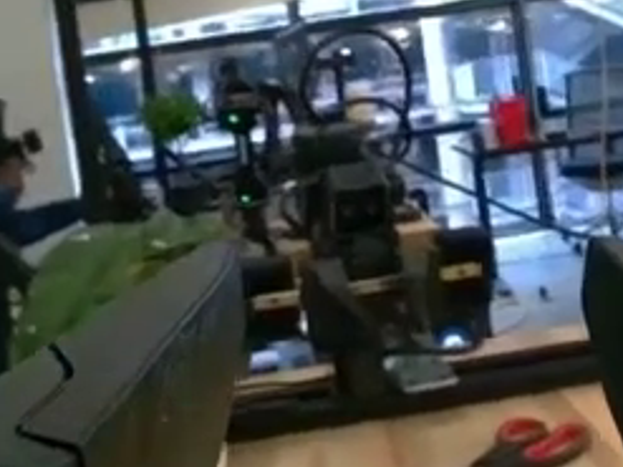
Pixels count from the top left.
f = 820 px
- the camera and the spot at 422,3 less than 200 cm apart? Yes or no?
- No.
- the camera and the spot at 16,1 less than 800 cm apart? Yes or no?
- Yes.
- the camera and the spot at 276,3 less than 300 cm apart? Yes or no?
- No.
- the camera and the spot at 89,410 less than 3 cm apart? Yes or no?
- No.
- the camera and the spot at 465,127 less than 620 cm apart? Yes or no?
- Yes.
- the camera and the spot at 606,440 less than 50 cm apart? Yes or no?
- No.
